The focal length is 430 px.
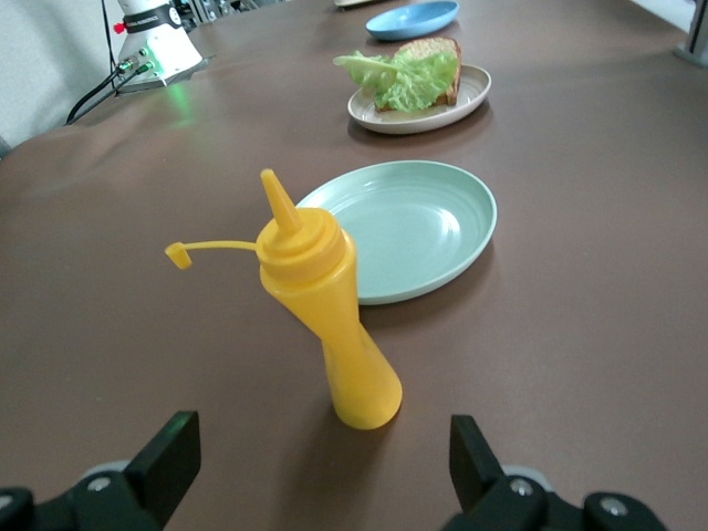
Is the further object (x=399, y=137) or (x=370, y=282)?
(x=399, y=137)

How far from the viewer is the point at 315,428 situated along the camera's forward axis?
0.277m

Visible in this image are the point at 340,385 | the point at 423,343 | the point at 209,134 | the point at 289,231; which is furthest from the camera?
the point at 209,134

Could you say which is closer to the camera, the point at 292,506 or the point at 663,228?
the point at 292,506

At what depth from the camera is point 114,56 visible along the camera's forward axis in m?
1.204

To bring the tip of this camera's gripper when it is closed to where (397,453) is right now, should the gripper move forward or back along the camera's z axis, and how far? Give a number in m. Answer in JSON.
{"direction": "forward", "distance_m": 0.089}

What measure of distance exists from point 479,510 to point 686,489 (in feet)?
0.605

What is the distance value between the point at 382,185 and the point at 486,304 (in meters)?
0.188

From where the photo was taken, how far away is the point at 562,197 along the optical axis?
1.290 ft

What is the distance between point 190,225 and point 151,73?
0.772 metres

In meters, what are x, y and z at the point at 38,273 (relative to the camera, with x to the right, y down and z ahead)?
(-0.379, 0.008, 0.504)

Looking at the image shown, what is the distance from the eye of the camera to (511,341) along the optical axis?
29.2 cm

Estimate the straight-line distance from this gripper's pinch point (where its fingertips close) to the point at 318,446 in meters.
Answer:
0.117

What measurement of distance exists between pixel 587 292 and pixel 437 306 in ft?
0.355

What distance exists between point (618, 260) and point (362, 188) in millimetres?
247

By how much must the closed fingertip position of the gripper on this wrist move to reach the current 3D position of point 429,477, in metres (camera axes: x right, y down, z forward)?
(0.052, 0.058, 0.075)

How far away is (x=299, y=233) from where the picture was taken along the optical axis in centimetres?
17.5

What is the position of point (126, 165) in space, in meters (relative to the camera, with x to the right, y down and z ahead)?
(-0.382, -0.169, 0.705)

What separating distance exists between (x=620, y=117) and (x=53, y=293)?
0.657 m

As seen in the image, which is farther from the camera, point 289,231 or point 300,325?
point 300,325

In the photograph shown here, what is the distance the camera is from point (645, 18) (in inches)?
26.44

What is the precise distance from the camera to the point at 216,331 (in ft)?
1.198

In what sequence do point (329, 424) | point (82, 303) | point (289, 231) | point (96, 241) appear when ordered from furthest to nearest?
1. point (96, 241)
2. point (82, 303)
3. point (329, 424)
4. point (289, 231)

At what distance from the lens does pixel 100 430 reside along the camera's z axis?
314mm

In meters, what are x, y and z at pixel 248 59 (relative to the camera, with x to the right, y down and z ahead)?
(-0.270, -0.519, 1.059)

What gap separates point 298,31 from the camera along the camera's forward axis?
1.159 m

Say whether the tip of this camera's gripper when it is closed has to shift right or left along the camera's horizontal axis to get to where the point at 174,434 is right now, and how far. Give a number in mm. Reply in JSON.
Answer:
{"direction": "left", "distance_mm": 45}
